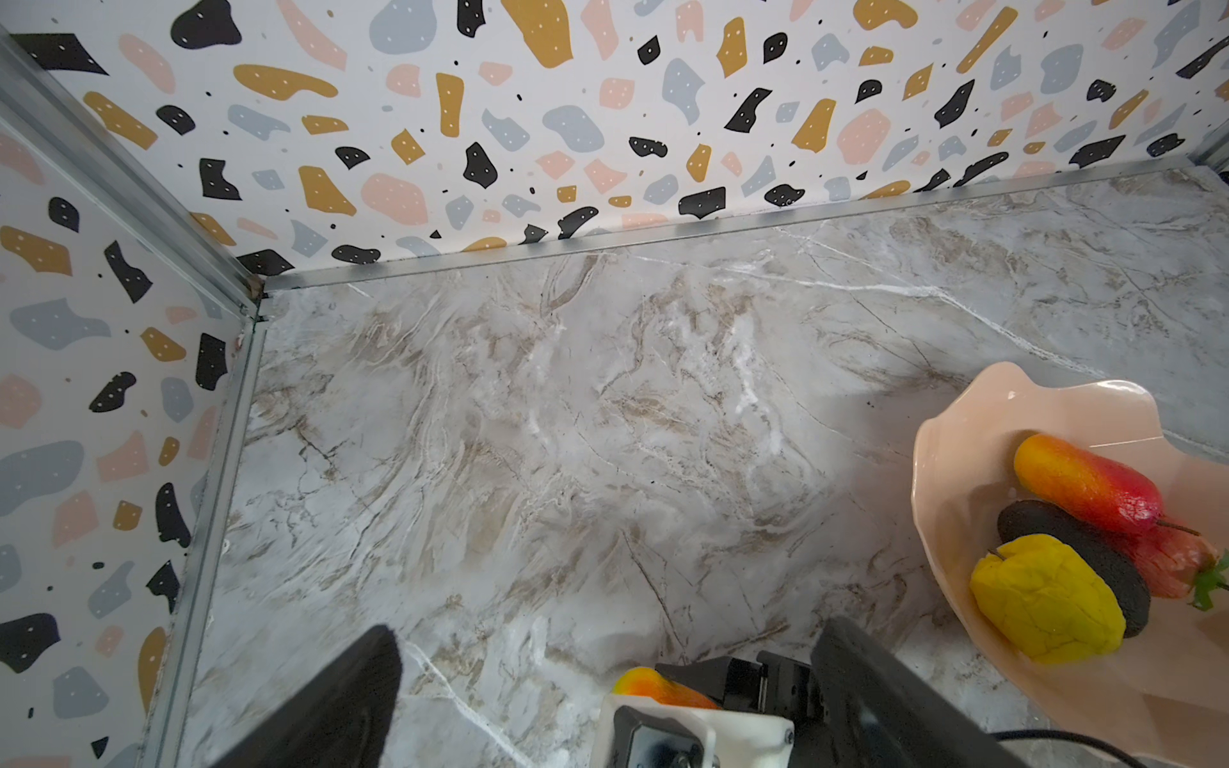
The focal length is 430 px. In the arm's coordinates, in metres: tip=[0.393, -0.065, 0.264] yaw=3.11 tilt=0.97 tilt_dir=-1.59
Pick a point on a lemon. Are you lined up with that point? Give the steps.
Lemon: at (1044, 602)
Spot straight below the gripper: (608, 652)
Error right in the image ≈ 0.269 m
Error up in the image ≈ 0.023 m
Image right, in the arm's axes = (cos(yaw), sin(yaw)) = (cos(3.11), sin(3.11)) = (-1.000, 0.032)
Image up, in the arm's axes = (-sin(yaw), cos(yaw)) = (-0.032, -1.000)
Move = error right × image right + error up × image up = 0.269 × (-1.000, 0.032) + 0.023 × (-0.032, -1.000) = (-0.270, -0.014) m
New position = tip + move = (0.393, -0.065) + (-0.270, -0.014) = (0.123, -0.079) m
Length of the move = √((-0.270)² + (-0.014)²) = 0.270 m
Lined up (within 0.02 m)? 0.270 ≥ 0.02, so no
